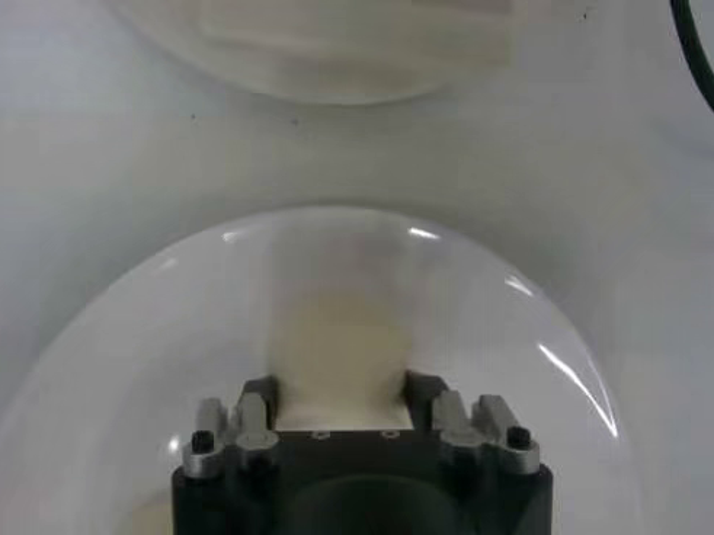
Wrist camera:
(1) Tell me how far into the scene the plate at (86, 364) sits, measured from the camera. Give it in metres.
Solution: 0.204 metres, roughly.
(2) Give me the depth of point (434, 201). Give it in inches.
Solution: It's roughly 10.5 inches from the lens.
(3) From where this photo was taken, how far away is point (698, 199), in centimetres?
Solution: I'd estimate 30.5 centimetres.
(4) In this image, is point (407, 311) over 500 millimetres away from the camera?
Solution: no
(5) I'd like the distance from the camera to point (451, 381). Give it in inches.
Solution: About 10.1 inches from the camera.
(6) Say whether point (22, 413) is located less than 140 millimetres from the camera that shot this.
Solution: no
